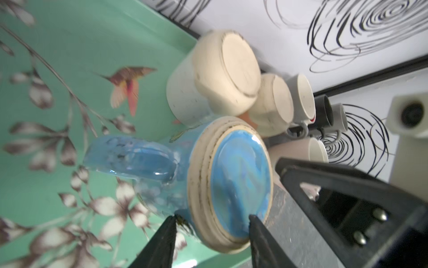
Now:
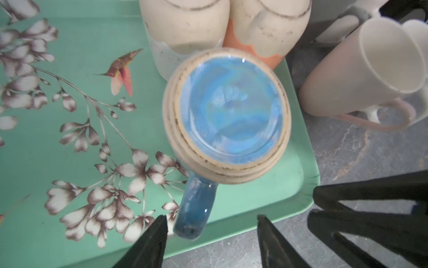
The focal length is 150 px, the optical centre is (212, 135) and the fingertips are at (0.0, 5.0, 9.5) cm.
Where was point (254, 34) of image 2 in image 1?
[263, 120]
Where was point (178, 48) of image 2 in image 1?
[215, 108]
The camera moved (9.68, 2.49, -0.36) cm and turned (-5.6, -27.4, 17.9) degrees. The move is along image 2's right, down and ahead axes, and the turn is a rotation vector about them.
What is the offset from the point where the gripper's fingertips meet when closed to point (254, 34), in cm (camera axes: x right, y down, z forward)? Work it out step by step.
Match in image 1: (263, 120)
Lens distortion: small
With the camera's turn undone = (263, 120) rotated by (5.6, 27.4, -17.9) degrees = (355, 62)
Shift in x = 355 - 254 = 101 px
Pixels from centre = 355 - 212 = 143 px
Depth = (focal length * move right - pixels from centre * move ahead) / shift = (150 * 9.68 - 143 * (-0.36)) / 101 = (1452 - (-51.48)) / 101 = 1503.48 / 101 = 14.9 cm
Right of the camera: about 4.2 cm
Down from the camera: about -9.4 cm
Offset = (right, down, depth) - fingertips = (4.2, -9.4, 14.9) - (0.0, 5.0, 9.5) = (4.2, -14.4, 5.4) cm
If I closed now, would that point be between the fingertips? no
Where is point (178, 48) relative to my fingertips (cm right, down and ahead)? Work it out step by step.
Match in image 1: (215, 108)
Lens distortion: small
With the camera's turn undone = (215, 108) rotated by (5.6, 27.4, -17.9) degrees = (280, 76)
Shift in x = 280 - 178 = 102 px
Pixels from centre = 280 - 212 = 68 px
Depth = (focal length * move right - pixels from centre * move ahead) / shift = (150 * 9.68 - 68 * (-0.36)) / 102 = (1452 - (-24.48)) / 102 = 1476.48 / 102 = 14.5 cm
Right of the camera: about -3.3 cm
Down from the camera: about -7.9 cm
Offset = (right, down, depth) - fingertips = (-3.3, -7.9, 14.5) - (0.0, 5.0, 9.5) = (-3.3, -12.9, 5.0) cm
If I closed now, would that point be between the fingertips? no
